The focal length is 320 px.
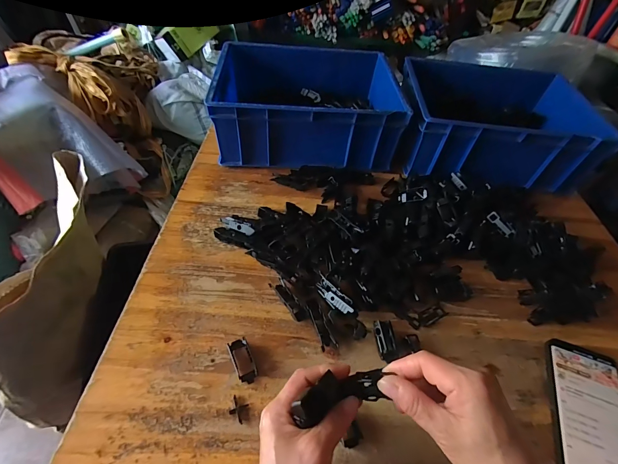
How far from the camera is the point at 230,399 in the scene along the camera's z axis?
13.35 inches

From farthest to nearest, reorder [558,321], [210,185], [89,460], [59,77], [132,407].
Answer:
[59,77] → [210,185] → [558,321] → [132,407] → [89,460]

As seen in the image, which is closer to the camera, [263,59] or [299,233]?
[299,233]

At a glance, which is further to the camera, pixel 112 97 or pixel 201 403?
pixel 112 97

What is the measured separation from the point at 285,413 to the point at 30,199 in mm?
1120

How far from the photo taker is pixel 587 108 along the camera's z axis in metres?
0.592

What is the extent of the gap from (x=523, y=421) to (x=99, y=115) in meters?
1.510

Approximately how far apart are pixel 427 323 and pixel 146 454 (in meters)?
0.341

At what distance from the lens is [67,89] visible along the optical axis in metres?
1.189

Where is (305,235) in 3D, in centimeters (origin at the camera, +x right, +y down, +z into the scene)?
(-0.4, 0.6, 46.5)

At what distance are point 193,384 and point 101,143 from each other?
1.112 m

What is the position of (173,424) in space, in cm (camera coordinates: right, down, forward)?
(-13.7, 19.4, 32.0)

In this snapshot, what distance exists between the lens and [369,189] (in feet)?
1.898

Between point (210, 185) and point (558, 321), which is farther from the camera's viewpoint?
point (210, 185)

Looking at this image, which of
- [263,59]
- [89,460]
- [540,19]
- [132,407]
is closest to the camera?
[89,460]

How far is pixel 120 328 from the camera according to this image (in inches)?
14.99

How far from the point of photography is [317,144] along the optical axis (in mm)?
570

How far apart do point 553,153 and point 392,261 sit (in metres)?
0.363

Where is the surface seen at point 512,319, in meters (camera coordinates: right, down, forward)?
(0.276, 0.119, 0.430)

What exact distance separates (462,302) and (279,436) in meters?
0.315

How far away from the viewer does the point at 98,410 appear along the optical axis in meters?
0.322

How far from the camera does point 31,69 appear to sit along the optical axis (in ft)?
3.561

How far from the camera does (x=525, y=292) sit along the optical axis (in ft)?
1.460
